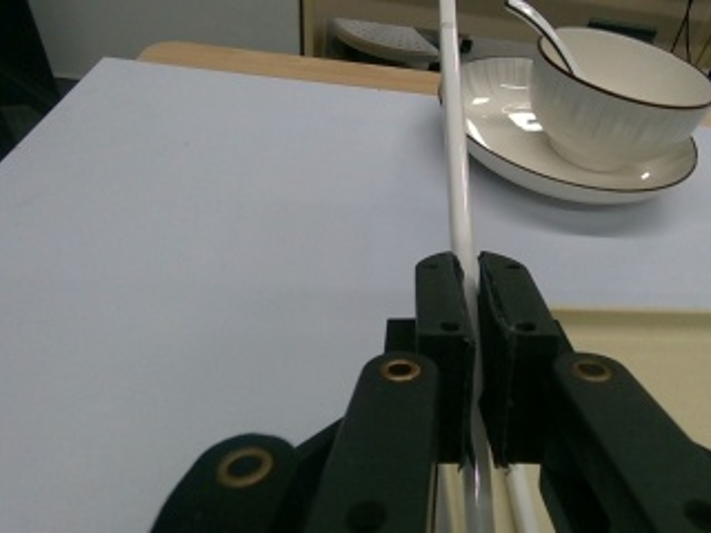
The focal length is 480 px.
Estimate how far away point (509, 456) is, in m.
0.083
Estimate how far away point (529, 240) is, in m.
0.278
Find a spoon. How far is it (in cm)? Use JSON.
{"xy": [561, 47], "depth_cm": 31.0}
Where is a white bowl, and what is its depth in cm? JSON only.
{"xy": [618, 116], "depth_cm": 27.1}
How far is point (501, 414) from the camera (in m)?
0.083
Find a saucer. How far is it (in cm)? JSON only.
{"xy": [492, 116], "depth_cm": 36.4}
